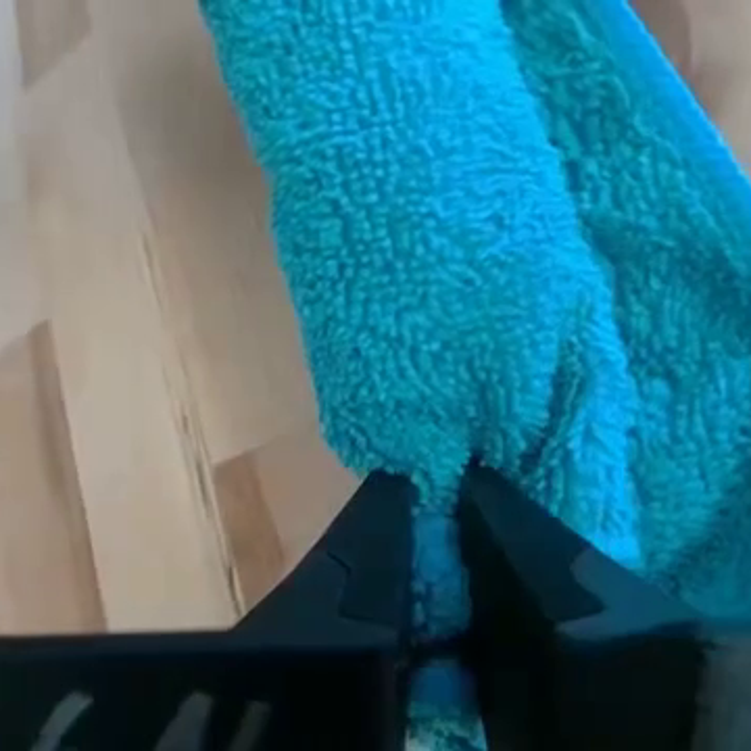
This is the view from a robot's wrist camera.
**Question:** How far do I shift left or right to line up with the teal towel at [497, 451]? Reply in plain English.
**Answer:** Just about 0.9 cm to the right.

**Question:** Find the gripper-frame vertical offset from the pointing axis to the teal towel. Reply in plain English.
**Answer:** Just 1.0 cm up.

